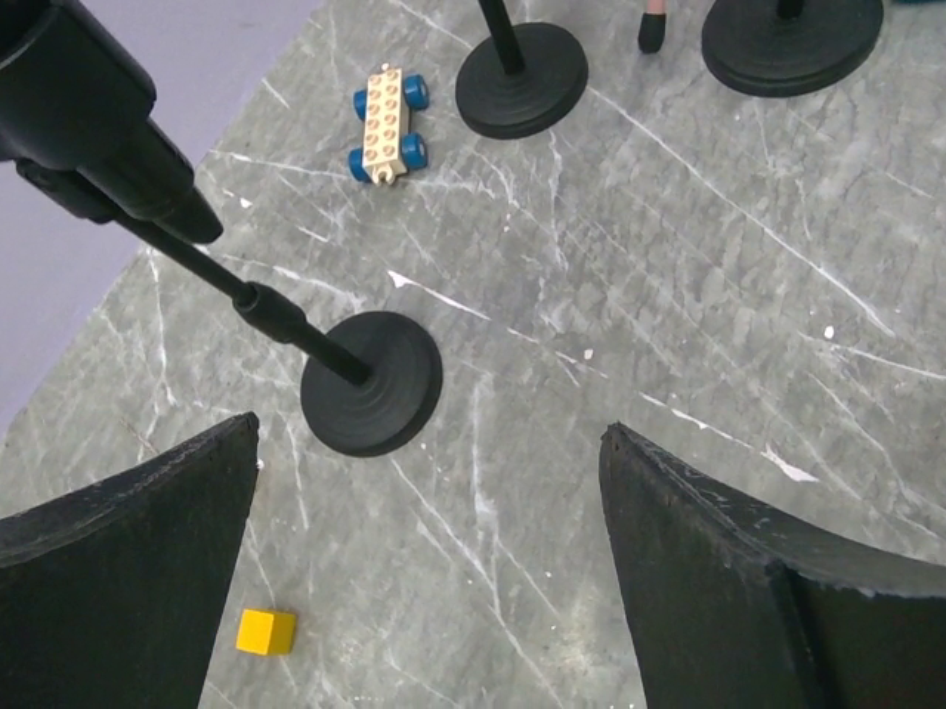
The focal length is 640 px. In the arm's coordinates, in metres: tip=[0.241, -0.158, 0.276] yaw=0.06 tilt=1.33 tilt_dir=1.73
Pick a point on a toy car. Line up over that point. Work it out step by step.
Toy car: pixel (392, 154)
Going straight down, the gripper lands at: (599, 562)
Gap right in the picture ≈ -0.133 m
Gap up in the picture ≈ 0.314 m
Picture right, in the arm's axes = (cos(yaw), sin(yaw)) = (cos(0.06), sin(0.06)) = (0.998, 0.060)
Picture up, in the arm's axes = (-sin(yaw), cos(yaw)) = (-0.060, 0.998)
Move = gap right * picture right + gap up * picture up = -0.133 * (0.998, 0.060) + 0.314 * (-0.060, 0.998) = (-0.152, 0.305) m
Goal = tip + move = (0.241, -0.158) + (-0.152, 0.305) = (0.089, 0.147) m
Length of the move = sqrt((-0.152)^2 + 0.305^2) = 0.341 m
Lined up before the move (within 0.02 m)? 0.341 >= 0.02, so no
